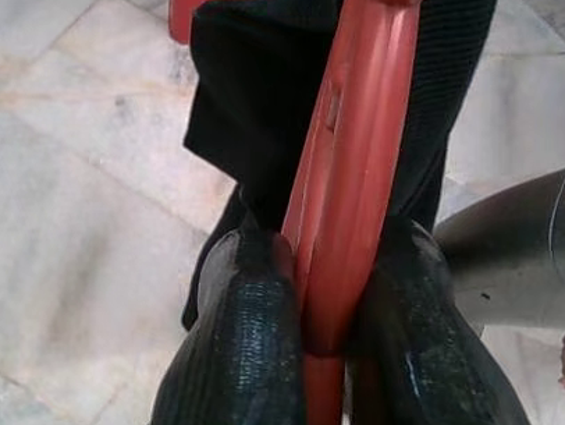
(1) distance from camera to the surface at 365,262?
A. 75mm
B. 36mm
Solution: A
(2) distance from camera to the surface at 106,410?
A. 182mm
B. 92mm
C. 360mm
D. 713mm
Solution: D
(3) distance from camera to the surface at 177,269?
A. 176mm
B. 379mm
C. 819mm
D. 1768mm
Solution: C
